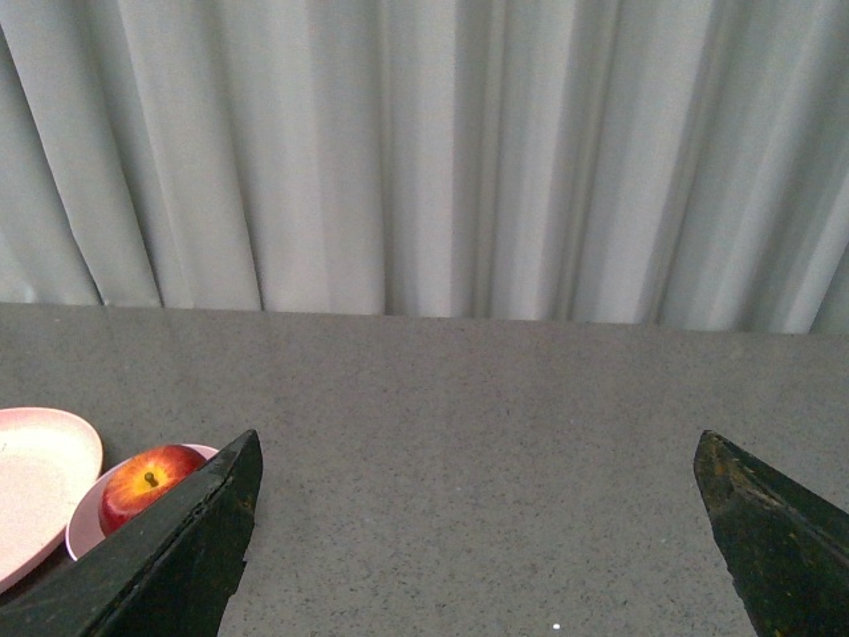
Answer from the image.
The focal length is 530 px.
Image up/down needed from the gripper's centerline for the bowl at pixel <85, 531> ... down
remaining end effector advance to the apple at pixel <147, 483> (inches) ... 7.5
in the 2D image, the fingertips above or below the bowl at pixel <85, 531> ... above
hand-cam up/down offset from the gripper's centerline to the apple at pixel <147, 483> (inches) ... down 8.5
